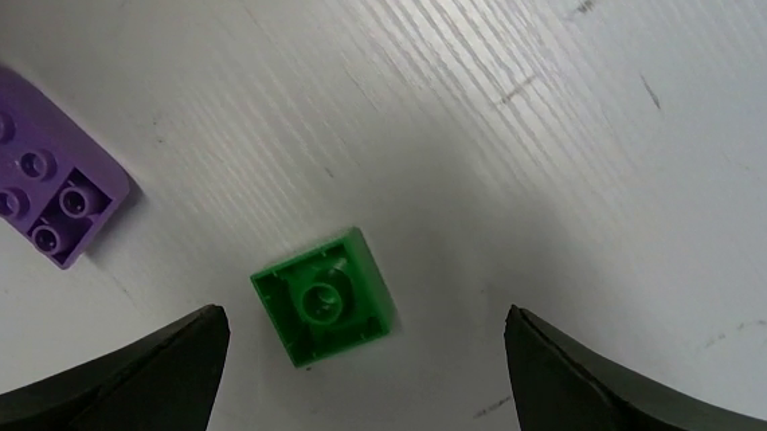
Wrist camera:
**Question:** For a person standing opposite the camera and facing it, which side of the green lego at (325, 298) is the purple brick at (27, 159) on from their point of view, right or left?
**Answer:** right

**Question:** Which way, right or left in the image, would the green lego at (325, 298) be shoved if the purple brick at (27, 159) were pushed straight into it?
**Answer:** right

